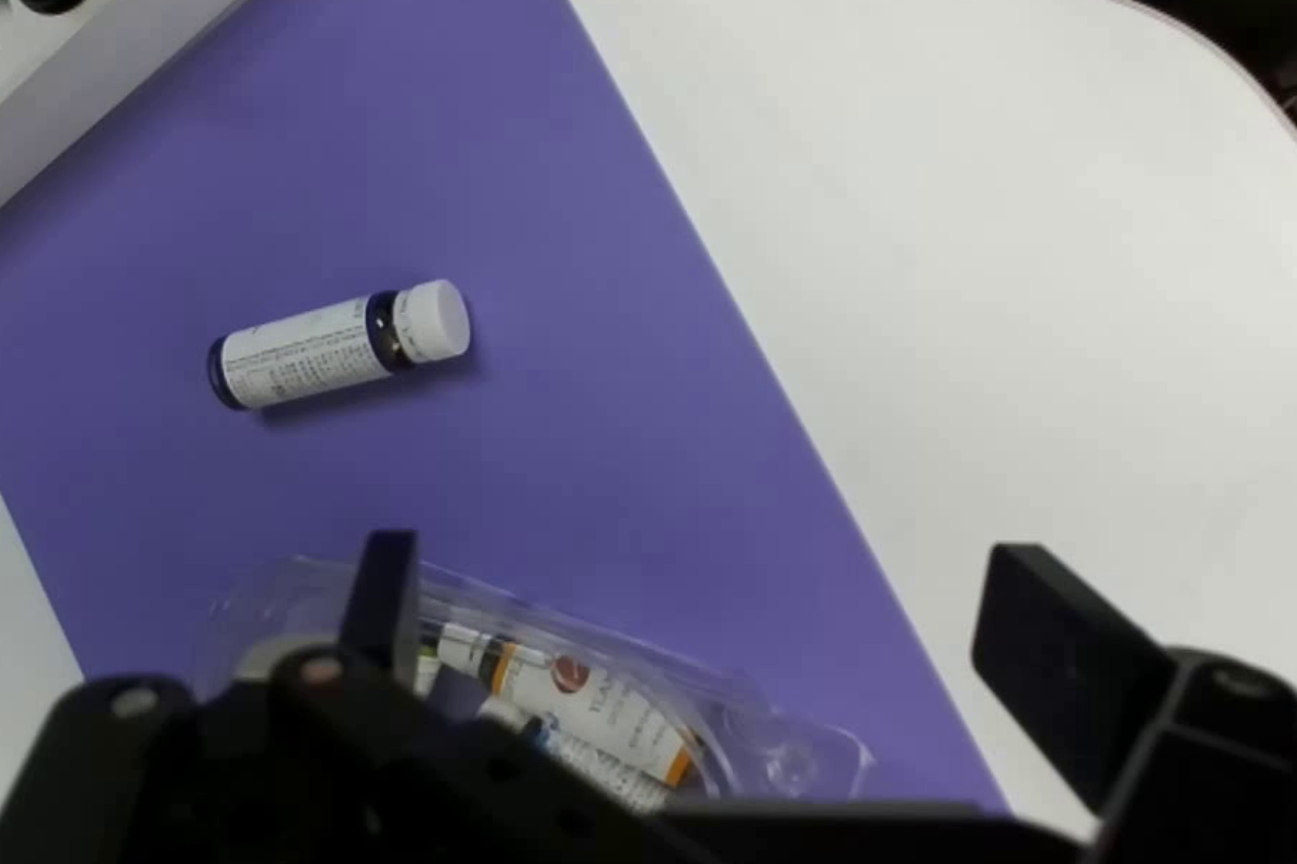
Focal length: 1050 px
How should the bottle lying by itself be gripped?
Gently, around its middle

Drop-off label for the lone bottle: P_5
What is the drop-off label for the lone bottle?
P_5

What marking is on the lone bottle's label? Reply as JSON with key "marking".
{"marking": "printed text"}

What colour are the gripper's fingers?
Black

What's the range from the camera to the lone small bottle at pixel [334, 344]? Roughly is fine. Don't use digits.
Two hundred ninety-five millimetres

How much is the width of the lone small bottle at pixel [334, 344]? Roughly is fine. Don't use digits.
Twenty-four millimetres

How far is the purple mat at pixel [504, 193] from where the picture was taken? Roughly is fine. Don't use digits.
Three hundred millimetres

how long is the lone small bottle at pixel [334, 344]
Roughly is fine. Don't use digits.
Eighty millimetres

